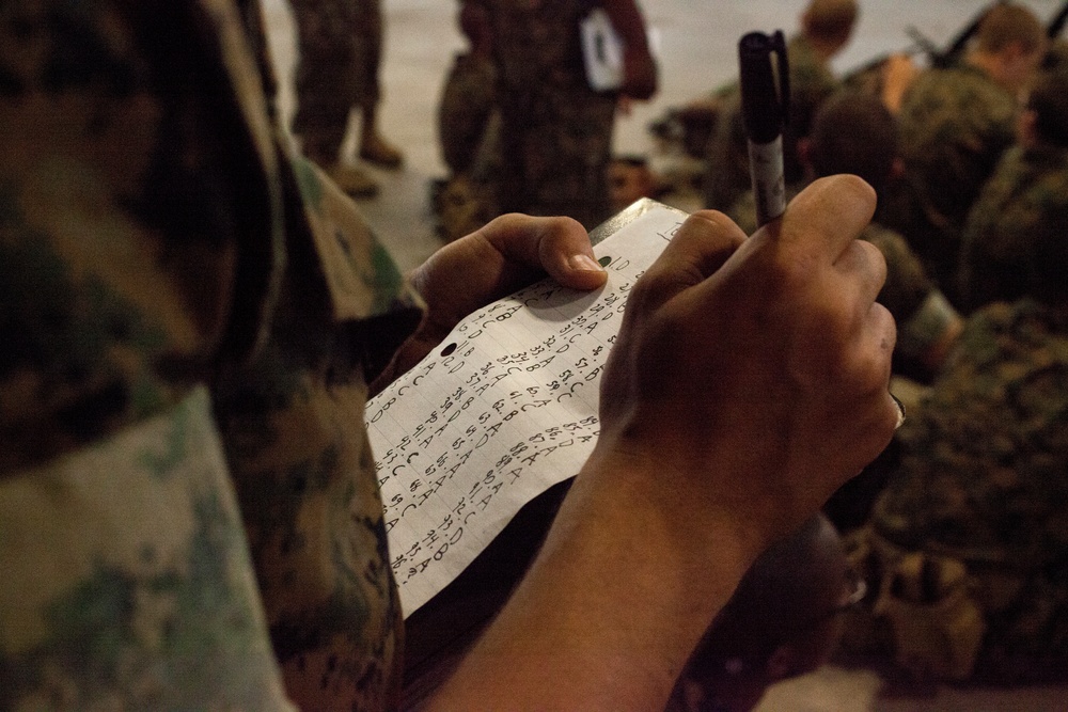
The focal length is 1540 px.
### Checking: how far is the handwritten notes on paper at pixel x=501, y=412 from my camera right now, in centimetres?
83.4

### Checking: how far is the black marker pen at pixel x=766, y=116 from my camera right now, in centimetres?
74.3

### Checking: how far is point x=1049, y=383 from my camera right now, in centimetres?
122.8

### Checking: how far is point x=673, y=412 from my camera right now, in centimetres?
74.6

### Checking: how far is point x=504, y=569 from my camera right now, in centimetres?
79.9

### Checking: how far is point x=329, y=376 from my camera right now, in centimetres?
68.9

